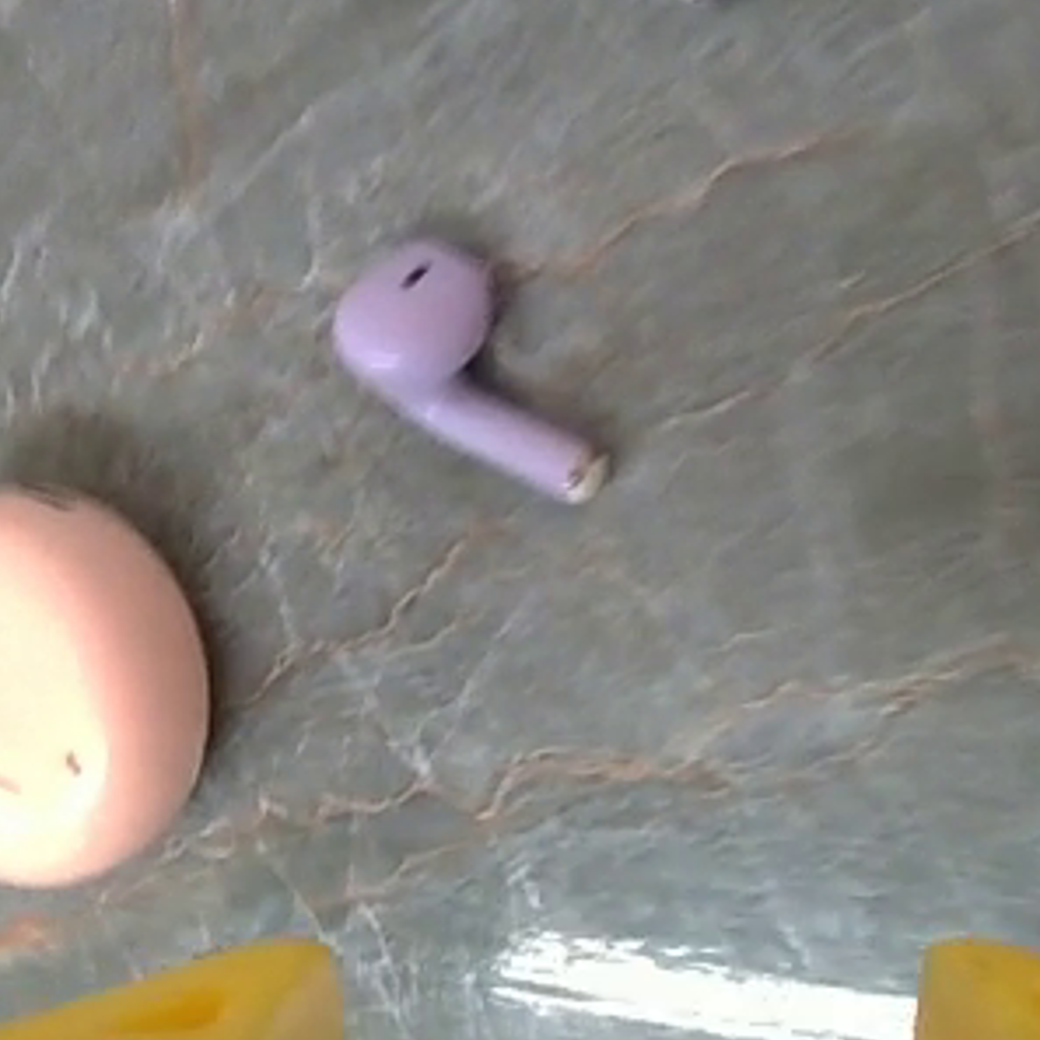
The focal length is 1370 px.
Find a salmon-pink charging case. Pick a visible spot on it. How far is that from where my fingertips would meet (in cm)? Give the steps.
Where the fingertips would meet: pixel (628, 1000), depth ≈ 9.3 cm
Salmon-pink charging case: pixel (36, 698), depth ≈ 15.8 cm
Forward = object depth − fingertip depth = 15.8 − 9.3 = 6.5 cm
Right of the fingertips ≈ -6.8 cm
Down from the fingertips ≈ -1.0 cm
Straight-line distance = √(forward² + right² + down²) = √(6.5² + (-6.8)² + (-1.0)²) = 9.5 cm
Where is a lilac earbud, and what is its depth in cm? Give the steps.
Location: (411, 330)
Opposite edges: (379, 260), (518, 479)
Apparent size = √((518 − 379)² + (479 − 260)²) = 259 px
Physical size ≈ 2.7 cm
Distance from the camera = focal length × physical size / apparent size = 1370 × 2.7 / 259 = 14.3 cm
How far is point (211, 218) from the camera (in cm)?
16.2
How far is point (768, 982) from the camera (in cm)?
14.2
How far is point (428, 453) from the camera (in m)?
0.15
